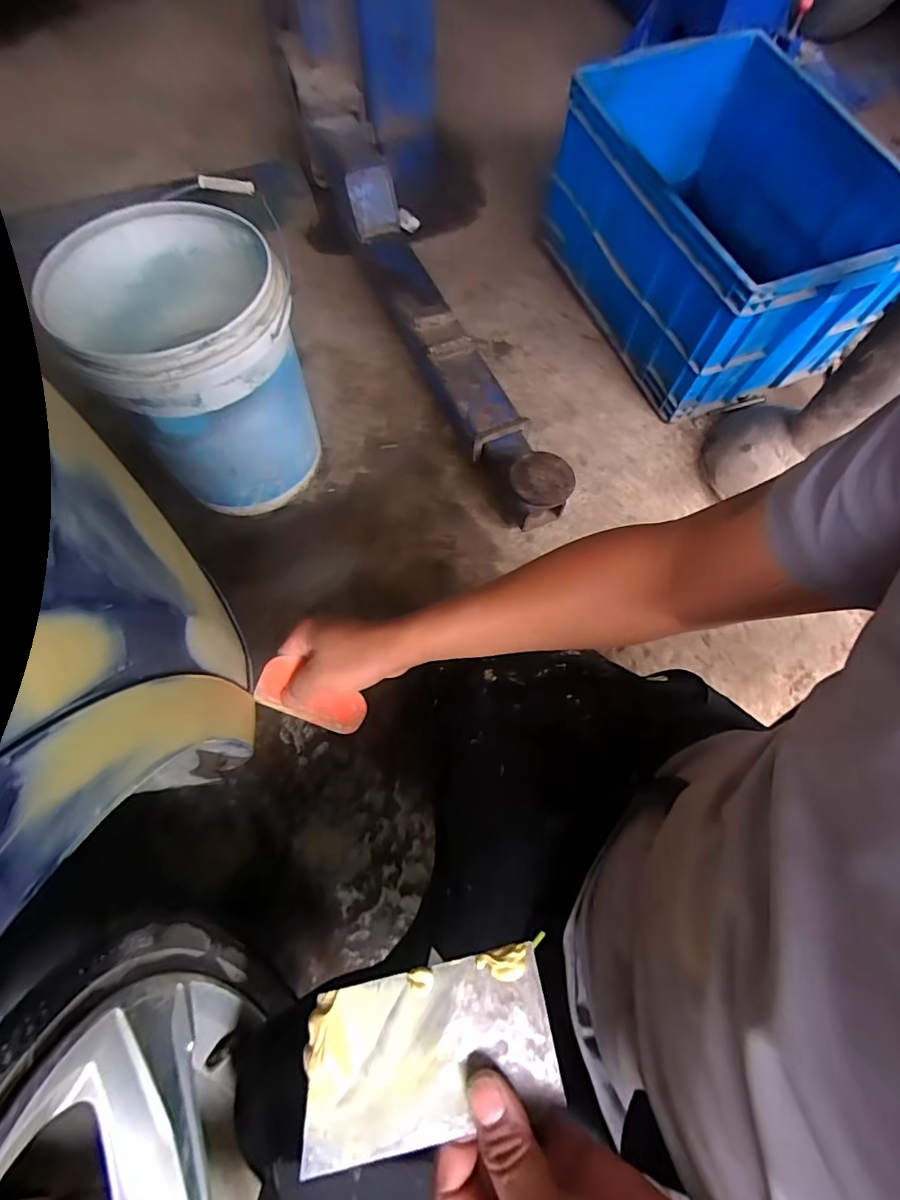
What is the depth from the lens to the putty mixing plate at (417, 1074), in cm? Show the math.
Edge pixels: (543, 935), (301, 1181)
Real size parallel to the image plane ~ 17.0 cm
Size in the image = sqrt((543 - 301)**2 + (1181 - 935)**2) = 345 px
Focal length ~ 500 px
Distance = focal length * real size / size in the image = 500 * 17.0 / 345 = 24.6 cm
